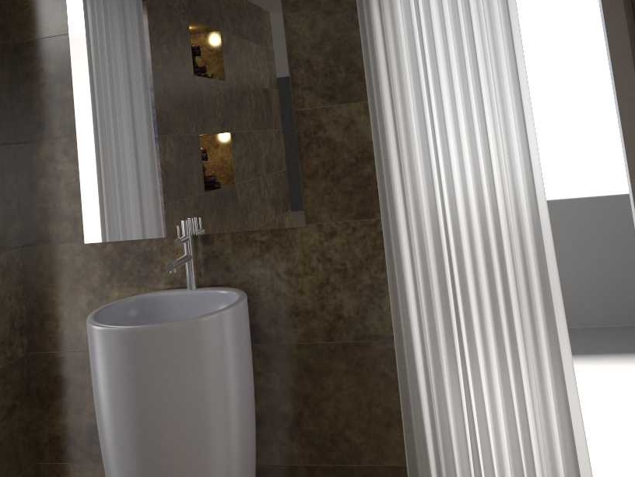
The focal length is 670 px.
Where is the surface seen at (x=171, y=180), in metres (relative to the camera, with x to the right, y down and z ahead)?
(-0.48, -0.18, 2.21)

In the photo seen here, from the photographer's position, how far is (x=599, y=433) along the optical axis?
3.18 m

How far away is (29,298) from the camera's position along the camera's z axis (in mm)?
2395

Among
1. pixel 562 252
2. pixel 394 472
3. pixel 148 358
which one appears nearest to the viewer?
pixel 148 358

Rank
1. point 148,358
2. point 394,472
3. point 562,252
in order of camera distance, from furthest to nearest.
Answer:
point 562,252, point 394,472, point 148,358

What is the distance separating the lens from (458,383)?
2.09 m

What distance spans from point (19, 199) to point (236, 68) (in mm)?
909

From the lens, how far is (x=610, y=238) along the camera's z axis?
4445 millimetres

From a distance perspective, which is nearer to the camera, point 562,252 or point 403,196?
point 403,196

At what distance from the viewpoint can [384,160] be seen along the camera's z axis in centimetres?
203

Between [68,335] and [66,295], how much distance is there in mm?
133

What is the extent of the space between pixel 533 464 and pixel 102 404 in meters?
1.19

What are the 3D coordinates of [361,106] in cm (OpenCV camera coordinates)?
(14, -40, 206)

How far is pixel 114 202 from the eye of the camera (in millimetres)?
2266

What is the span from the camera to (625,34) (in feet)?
6.46

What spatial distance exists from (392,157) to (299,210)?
336mm

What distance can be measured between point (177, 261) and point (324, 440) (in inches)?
27.5

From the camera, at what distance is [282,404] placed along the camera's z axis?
2263 mm

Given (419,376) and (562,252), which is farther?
(562,252)

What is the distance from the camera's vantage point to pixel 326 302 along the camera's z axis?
218cm

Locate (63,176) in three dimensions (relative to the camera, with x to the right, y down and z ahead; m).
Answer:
(-0.87, -0.20, 2.30)

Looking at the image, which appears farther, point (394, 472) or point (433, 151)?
point (394, 472)

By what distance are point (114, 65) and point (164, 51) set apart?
0.62 ft
